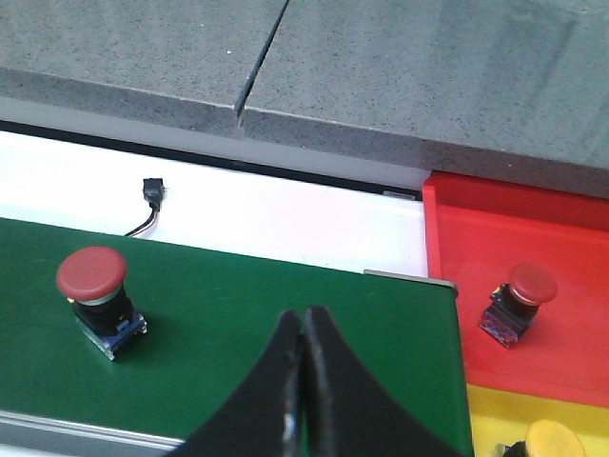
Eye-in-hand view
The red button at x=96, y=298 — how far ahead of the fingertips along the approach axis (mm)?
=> 138
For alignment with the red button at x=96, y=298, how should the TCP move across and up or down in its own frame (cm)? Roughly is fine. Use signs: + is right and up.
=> (-12, -7)
